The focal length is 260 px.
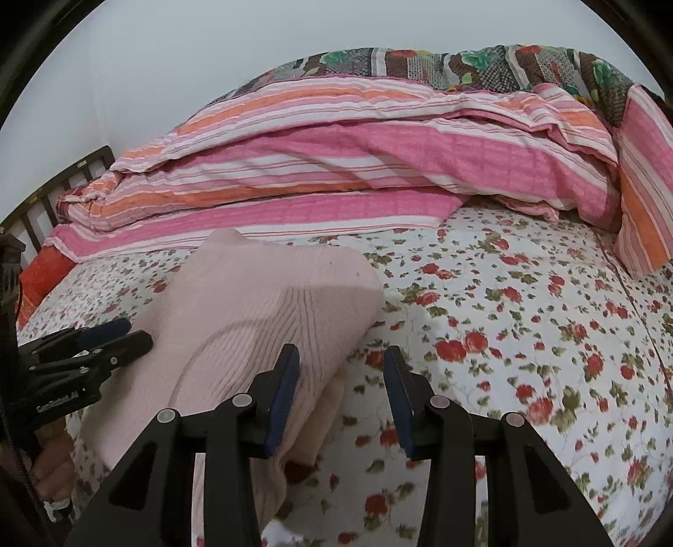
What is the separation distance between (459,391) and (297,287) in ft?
0.424

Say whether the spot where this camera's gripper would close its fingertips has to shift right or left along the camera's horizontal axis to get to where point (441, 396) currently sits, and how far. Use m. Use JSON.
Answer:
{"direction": "right", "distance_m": 0.033}

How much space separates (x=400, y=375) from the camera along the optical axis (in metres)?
0.094

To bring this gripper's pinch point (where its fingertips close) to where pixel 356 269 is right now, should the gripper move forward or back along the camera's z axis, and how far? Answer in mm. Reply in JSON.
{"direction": "forward", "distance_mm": 67}

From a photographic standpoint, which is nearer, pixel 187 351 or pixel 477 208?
pixel 187 351

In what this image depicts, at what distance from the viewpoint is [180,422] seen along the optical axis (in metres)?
0.064

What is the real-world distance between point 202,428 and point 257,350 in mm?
71

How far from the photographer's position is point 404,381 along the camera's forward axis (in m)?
0.091

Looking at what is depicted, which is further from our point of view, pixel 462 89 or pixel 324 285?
pixel 462 89

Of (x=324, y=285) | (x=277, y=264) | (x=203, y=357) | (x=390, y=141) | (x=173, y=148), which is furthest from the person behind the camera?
(x=173, y=148)

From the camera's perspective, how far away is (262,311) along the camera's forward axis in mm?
162

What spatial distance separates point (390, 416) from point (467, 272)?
0.555 feet

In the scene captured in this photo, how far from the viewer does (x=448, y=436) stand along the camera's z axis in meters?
0.061

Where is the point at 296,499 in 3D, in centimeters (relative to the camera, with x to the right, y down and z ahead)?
(-2.5, 11.5, 10.4)

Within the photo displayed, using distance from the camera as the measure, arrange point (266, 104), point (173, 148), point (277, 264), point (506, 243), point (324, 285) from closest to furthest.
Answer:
point (324, 285)
point (277, 264)
point (506, 243)
point (266, 104)
point (173, 148)

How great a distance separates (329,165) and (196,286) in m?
0.246

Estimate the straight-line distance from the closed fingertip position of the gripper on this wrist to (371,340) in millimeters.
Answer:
70

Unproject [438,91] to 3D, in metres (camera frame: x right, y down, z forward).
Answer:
(0.170, -0.341, 0.335)

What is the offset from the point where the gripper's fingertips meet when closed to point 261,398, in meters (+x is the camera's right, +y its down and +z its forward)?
(-0.029, 0.002, -0.048)

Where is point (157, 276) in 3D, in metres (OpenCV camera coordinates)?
(-0.286, -0.016, 0.329)

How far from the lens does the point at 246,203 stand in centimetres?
41.9

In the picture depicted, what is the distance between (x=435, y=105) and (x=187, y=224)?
47.1 cm

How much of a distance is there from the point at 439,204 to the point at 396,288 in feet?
0.564

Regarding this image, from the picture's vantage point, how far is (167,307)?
19.1cm

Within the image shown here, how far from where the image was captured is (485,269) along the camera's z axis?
0.240 metres

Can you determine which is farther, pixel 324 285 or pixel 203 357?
pixel 324 285

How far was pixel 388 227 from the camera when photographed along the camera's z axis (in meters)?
0.322
